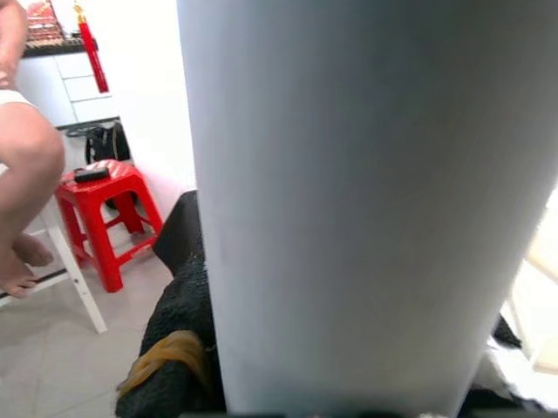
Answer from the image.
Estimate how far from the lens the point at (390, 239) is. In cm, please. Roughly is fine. 5 centimetres
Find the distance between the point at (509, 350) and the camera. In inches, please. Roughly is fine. 3 inches
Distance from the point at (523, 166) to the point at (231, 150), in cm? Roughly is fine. 4 centimetres
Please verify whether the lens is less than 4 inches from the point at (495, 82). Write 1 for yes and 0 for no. 1
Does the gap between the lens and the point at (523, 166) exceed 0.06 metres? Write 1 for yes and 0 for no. 0
